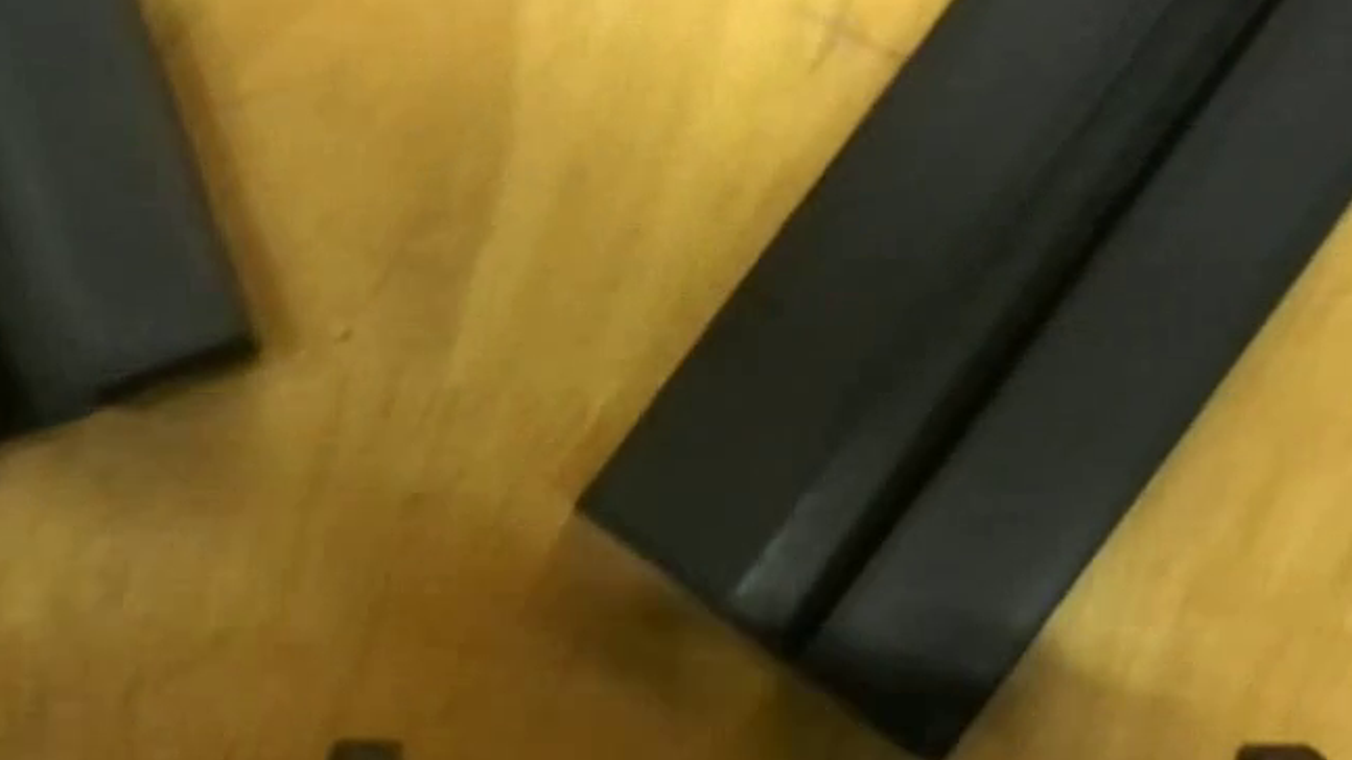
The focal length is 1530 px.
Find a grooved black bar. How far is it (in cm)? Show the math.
Location: (928, 631)
Endpoints: (1114, 228), (1255, 329)
Size in pixels = √((1255 - 1114)² + (329 - 228)²) = 173 px
Actual size ≈ 2.5 cm
Distance = focal length × actual size / size in pixels = 1530 × 2.5 / 173 = 22.1 cm
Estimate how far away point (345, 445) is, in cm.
22.6
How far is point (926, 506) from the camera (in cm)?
21.7
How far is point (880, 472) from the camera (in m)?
0.22
